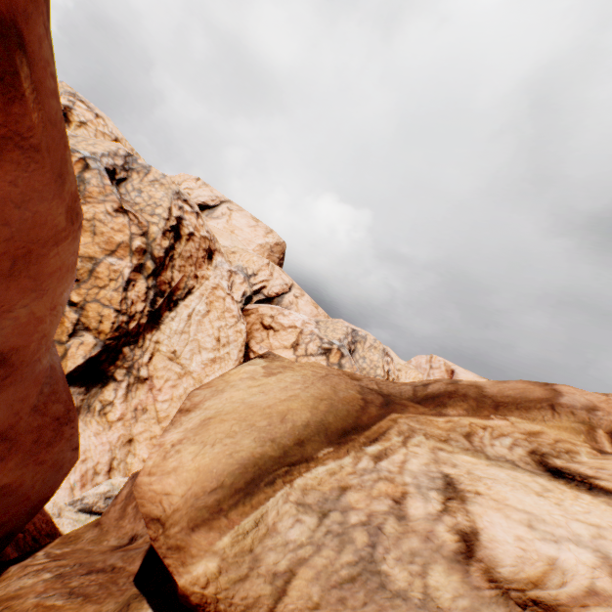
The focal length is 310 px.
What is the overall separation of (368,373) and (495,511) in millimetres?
35932

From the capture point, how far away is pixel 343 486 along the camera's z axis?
3189 millimetres

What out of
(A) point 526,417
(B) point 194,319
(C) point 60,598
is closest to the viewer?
(C) point 60,598

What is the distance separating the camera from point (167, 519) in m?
2.86

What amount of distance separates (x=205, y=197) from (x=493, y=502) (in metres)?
74.1

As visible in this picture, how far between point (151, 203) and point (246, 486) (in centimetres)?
2612

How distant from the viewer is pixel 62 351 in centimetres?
1988

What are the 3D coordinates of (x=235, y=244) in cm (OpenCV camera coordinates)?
(-894, -767, 3942)

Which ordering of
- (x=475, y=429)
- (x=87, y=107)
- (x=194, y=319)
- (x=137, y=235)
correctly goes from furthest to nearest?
(x=87, y=107)
(x=194, y=319)
(x=137, y=235)
(x=475, y=429)

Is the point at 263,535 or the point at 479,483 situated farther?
the point at 479,483

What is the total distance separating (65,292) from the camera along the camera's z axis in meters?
5.03

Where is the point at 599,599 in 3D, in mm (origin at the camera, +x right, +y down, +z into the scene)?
(1874, 1876, 1986)

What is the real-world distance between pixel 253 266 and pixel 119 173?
16.5 metres

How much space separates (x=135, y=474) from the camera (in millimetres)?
7260

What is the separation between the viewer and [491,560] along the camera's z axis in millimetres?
2315

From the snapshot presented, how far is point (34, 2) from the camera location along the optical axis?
3041mm

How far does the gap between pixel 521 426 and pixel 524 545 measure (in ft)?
12.6

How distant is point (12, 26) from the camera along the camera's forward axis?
2.71m

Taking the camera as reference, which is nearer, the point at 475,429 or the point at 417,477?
the point at 417,477

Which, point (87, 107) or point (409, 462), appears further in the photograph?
point (87, 107)

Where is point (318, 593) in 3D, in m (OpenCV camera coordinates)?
(0.10, 2.36, 2.54)

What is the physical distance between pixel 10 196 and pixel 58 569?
16.5 ft

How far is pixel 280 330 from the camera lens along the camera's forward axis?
3499 centimetres
